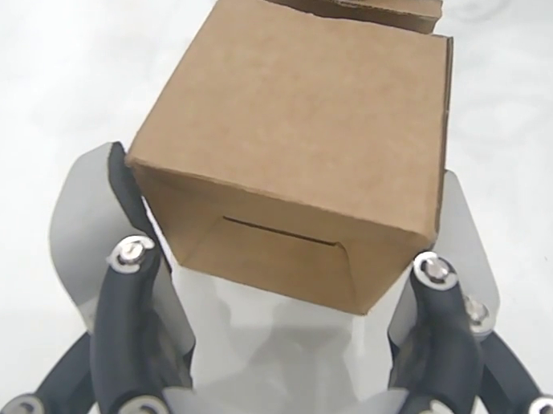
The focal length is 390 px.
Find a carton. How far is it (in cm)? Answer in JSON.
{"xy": [296, 126], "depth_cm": 10.0}
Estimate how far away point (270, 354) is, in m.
0.147
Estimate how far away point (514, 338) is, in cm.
15.3
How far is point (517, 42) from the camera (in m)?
0.254
